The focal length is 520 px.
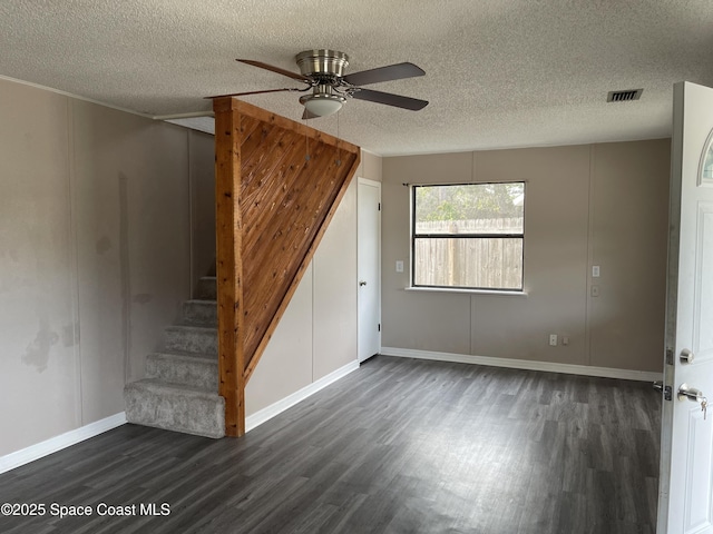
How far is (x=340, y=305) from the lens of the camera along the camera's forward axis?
564 centimetres

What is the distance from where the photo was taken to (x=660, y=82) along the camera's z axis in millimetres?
3301

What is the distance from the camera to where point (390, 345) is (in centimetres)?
663

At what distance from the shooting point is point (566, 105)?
3.92 meters

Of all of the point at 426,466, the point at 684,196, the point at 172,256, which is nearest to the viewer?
the point at 684,196

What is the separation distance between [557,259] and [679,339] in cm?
372

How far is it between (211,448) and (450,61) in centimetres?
300

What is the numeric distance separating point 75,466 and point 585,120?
15.4ft

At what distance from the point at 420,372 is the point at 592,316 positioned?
1.94m

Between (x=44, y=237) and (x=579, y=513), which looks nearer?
(x=579, y=513)

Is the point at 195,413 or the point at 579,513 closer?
the point at 579,513

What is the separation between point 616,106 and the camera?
3.93m

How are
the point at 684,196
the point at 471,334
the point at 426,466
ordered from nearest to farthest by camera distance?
1. the point at 684,196
2. the point at 426,466
3. the point at 471,334

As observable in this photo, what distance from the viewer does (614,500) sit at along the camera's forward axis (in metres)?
2.97

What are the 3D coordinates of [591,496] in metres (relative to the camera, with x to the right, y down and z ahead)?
(1.36, 1.33, 3.01)

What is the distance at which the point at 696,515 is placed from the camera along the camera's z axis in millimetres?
2312

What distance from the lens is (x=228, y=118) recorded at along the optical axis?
147 inches

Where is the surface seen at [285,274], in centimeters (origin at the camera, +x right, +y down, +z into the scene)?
(-64, 7, 468)

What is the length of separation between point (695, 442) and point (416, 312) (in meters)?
4.26

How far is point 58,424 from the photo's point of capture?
143 inches

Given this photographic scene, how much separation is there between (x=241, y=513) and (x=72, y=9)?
2593 millimetres

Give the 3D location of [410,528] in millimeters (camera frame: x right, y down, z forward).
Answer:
(278, 1351, 2680)

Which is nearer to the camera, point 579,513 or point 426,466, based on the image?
point 579,513
